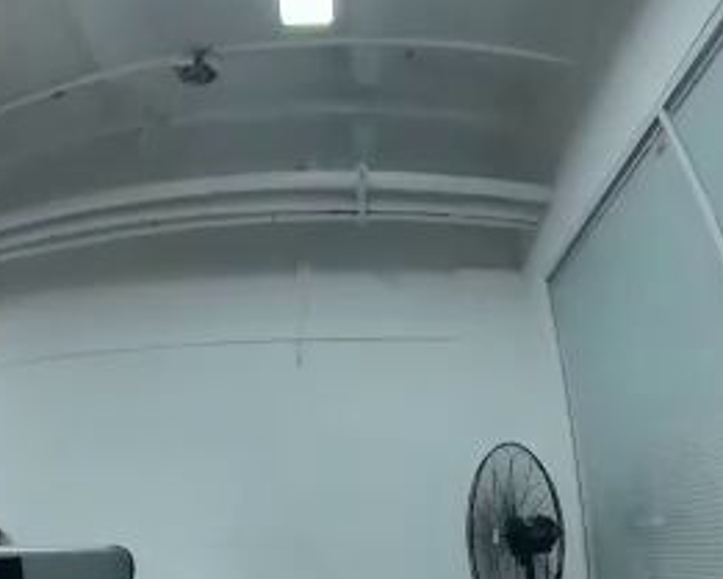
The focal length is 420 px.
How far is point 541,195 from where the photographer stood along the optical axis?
2.198 m

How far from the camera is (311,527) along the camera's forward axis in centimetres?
171.4

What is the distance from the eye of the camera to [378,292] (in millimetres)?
2464

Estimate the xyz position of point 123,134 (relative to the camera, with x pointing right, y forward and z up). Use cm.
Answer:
(-157.8, 285.6, 110.2)

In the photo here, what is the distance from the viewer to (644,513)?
1090 mm

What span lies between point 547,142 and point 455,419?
160.5 cm

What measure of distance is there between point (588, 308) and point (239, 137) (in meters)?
2.362

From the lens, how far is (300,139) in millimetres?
2909

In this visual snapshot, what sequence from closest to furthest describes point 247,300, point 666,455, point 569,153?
1. point 666,455
2. point 569,153
3. point 247,300

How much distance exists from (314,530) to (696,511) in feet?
5.156

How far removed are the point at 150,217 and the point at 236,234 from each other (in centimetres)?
62.7

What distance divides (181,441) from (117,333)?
2.642ft

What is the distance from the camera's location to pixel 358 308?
94.48 inches

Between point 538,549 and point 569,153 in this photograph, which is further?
point 569,153

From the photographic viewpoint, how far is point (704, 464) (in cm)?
88.1

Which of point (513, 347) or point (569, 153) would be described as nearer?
point (569, 153)

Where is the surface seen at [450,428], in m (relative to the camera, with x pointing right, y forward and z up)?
(0.431, 1.970, -0.671)

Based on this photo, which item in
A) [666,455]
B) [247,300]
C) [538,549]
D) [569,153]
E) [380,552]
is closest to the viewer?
[666,455]

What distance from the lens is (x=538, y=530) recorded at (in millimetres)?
1307

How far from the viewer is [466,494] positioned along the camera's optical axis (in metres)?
1.764

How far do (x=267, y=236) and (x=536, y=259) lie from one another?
1598 mm

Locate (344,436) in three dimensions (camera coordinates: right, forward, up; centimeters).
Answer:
(-9.6, 196.8, -69.6)
